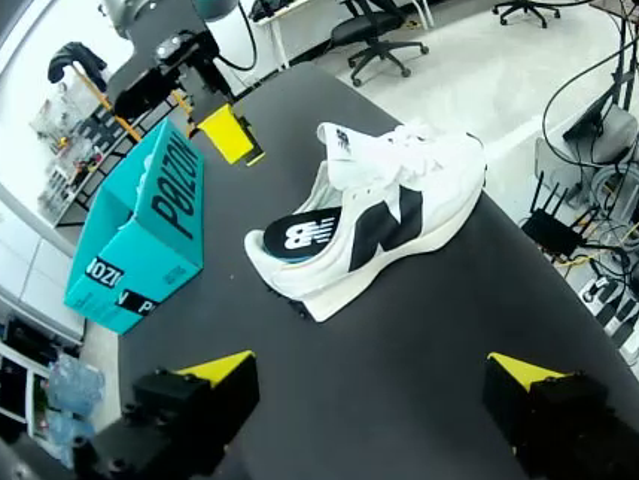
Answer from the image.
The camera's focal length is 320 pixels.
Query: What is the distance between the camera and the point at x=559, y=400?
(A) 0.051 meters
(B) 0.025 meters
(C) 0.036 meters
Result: A
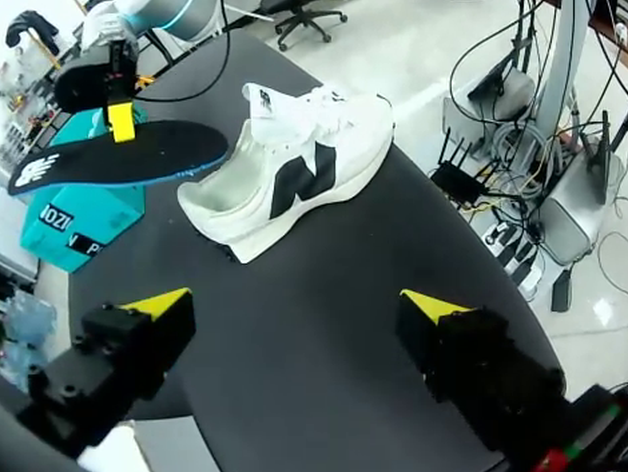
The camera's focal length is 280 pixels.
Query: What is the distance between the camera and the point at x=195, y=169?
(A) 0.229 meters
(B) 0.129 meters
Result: A
